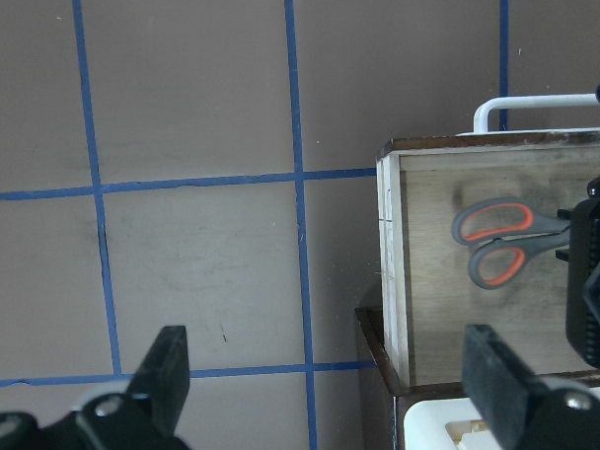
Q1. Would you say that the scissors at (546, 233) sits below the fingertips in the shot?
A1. no

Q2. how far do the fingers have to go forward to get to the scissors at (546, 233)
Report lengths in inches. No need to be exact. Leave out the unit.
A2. 11

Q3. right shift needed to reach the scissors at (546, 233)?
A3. yes

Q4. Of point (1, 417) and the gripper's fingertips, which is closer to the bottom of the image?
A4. point (1, 417)

